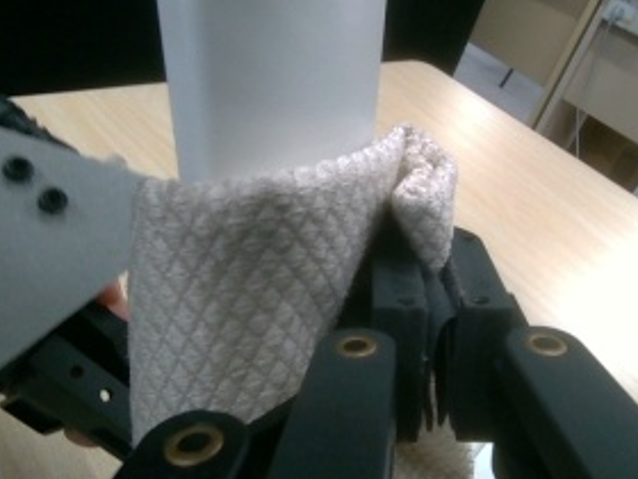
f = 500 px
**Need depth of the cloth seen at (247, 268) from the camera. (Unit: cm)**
Estimated at 7.9 cm.

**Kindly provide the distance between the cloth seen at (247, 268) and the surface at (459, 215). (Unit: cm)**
Roughly 31.8 cm in a straight line.

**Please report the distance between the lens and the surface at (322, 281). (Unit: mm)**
Roughly 85 mm.

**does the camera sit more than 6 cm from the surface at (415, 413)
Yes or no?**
yes

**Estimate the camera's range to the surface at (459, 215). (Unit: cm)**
It's roughly 37.3 cm from the lens.

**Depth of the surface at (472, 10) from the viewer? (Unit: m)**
Maybe 1.473 m.

